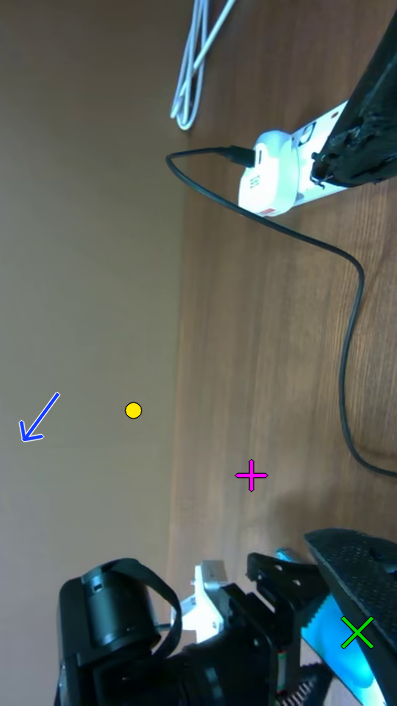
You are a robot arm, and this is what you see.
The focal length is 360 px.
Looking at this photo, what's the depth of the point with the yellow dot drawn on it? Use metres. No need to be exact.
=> 0.62 m
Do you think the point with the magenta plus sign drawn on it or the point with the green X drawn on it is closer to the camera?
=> the point with the green X drawn on it
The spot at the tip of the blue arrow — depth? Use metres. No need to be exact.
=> 0.55 m
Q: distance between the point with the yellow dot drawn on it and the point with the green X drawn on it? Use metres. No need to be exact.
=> 0.58 m
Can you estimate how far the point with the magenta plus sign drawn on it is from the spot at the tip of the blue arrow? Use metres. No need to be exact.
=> 0.35 m
